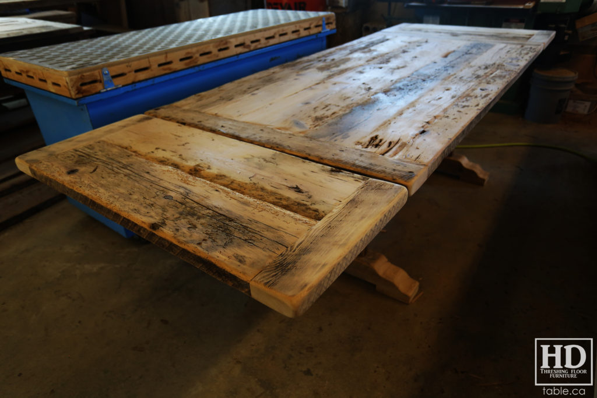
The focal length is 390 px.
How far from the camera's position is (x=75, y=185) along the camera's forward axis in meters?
1.04

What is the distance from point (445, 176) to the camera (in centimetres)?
275

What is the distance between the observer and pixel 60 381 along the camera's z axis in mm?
1479

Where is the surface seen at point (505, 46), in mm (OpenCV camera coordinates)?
(1151, -848, 2184)

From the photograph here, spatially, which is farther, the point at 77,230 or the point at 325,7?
the point at 325,7

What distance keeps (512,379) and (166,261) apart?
5.43ft

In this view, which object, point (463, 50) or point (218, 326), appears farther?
point (463, 50)

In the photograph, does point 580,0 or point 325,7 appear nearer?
point 580,0

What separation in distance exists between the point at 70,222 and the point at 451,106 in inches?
87.0

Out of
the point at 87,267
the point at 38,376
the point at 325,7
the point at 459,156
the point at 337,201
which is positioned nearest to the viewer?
the point at 337,201

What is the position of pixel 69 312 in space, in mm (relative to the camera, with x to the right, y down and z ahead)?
(-1038, 514, 1773)

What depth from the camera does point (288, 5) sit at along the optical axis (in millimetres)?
4453

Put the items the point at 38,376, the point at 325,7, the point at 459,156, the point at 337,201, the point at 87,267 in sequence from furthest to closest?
the point at 325,7 > the point at 459,156 > the point at 87,267 > the point at 38,376 > the point at 337,201

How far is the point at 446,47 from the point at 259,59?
43.0 inches

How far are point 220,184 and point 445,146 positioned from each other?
67 centimetres

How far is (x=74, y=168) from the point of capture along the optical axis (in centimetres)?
112

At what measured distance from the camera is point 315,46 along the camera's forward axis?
2.88 meters

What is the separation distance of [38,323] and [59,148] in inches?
36.7

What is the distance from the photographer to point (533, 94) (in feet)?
11.1

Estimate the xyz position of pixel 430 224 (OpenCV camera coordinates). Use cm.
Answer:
(77, 15, 229)

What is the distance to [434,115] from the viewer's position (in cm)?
137

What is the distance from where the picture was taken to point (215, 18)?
287 cm

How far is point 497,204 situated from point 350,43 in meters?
1.34
